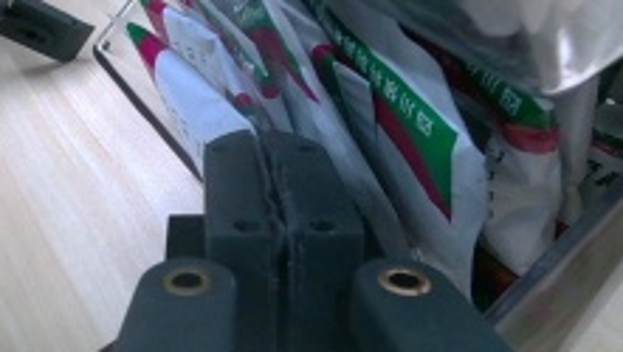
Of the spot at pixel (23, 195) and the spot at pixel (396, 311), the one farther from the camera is the spot at pixel (23, 195).
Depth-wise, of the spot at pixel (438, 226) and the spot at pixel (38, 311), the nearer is the spot at pixel (438, 226).
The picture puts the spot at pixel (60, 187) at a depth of 23.8 cm.
